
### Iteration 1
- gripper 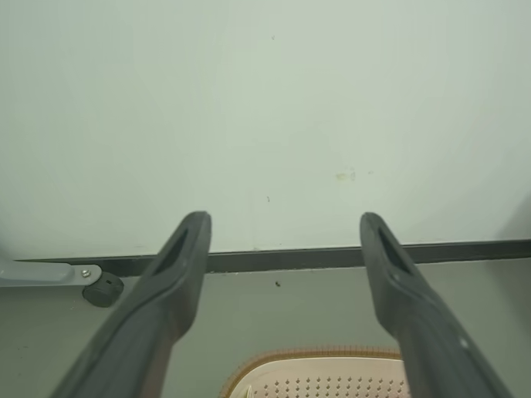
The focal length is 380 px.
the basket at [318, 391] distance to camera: 0.45 metres
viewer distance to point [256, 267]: 0.71 metres
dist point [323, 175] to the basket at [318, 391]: 0.32 metres

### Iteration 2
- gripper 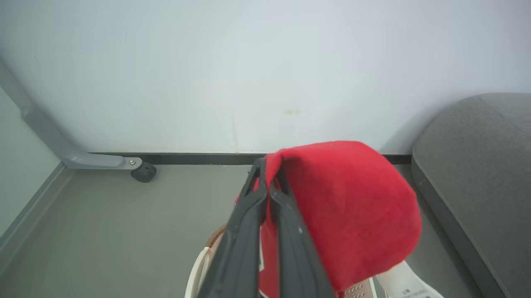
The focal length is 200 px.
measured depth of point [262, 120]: 0.55 metres
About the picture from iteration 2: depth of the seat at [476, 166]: 0.42 metres
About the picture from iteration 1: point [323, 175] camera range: 0.61 metres
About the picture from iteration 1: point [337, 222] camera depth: 0.66 metres
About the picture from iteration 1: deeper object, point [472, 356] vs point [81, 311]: Point [81, 311]
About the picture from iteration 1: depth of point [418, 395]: 0.07 metres
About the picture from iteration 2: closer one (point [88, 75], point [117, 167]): Point [88, 75]
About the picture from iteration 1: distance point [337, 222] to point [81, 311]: 0.48 metres
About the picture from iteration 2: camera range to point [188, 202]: 0.56 metres
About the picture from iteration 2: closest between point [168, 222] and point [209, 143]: Point [168, 222]
